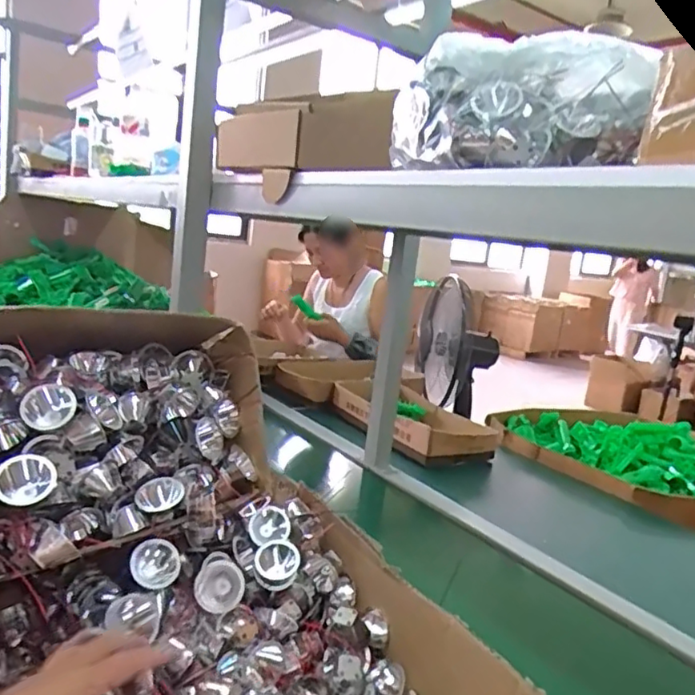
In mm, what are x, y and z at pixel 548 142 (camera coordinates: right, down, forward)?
(149, -152, 457)

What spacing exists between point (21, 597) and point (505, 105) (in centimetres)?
55.2

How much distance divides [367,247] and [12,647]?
120.4cm

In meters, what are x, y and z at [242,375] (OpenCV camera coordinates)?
(-0.107, 0.028, 0.626)

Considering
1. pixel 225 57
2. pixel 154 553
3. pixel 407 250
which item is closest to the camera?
pixel 154 553

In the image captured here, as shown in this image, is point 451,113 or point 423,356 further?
point 423,356

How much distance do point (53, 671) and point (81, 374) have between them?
235mm

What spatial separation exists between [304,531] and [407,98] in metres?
0.438

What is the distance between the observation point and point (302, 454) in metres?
1.934

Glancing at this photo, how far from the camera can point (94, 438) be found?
0.509 m

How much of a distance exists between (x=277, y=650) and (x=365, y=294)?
3.943ft

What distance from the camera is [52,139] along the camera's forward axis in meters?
0.919

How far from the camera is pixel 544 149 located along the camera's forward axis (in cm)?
45.9

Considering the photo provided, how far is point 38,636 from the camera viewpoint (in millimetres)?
496

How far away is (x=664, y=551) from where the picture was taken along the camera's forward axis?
1.129m

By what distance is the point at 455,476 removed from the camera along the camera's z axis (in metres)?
1.242

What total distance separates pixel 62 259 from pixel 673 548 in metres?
1.361

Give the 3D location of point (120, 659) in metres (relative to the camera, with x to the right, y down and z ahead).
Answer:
(-0.153, 0.211, 0.415)

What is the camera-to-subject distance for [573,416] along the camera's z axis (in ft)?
5.010

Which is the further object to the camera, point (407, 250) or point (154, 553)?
point (407, 250)

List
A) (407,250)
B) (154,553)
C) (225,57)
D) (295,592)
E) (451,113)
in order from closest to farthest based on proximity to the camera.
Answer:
(451,113) → (154,553) → (295,592) → (225,57) → (407,250)

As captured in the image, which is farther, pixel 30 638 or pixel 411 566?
pixel 411 566

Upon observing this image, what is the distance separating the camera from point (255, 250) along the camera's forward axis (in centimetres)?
288.0
